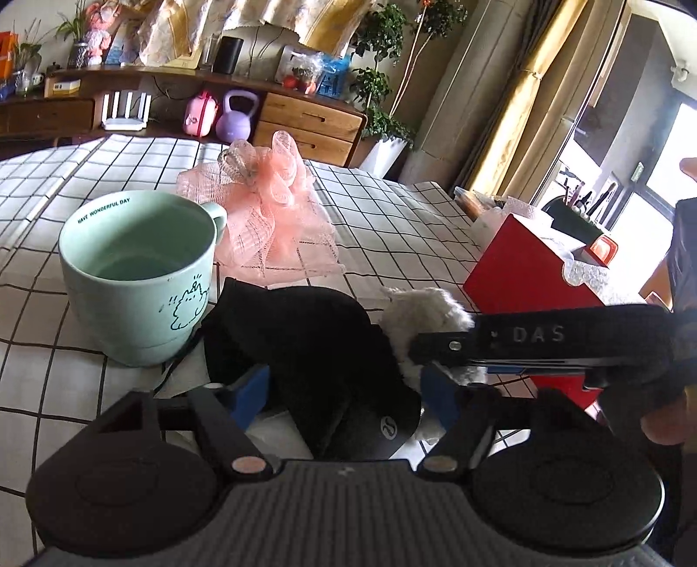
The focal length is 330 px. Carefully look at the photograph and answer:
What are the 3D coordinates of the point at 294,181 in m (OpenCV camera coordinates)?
(-0.041, -0.087, 0.250)

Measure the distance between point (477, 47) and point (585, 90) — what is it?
25.66 inches

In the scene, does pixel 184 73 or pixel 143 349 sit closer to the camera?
pixel 143 349

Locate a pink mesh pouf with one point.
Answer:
[266,210]

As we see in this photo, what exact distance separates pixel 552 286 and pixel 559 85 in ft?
5.715

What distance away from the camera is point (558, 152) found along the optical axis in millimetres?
1394

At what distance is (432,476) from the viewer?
0.185ft

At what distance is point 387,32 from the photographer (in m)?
1.234

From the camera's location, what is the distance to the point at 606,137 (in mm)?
1659

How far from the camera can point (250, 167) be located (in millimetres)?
241

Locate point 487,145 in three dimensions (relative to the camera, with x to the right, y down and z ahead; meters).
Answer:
(0.758, -0.770, 1.498)

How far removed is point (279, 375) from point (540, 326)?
12.5cm

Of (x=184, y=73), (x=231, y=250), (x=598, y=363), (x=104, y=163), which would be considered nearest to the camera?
(x=598, y=363)

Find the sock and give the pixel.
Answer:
(427, 314)

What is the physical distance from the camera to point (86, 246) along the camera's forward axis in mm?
142

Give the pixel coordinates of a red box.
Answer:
(536, 288)

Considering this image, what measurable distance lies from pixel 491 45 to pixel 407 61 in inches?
19.35

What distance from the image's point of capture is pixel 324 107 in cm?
141.4

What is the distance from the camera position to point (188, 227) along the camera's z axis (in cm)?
17.6

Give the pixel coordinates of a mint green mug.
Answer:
(135, 279)
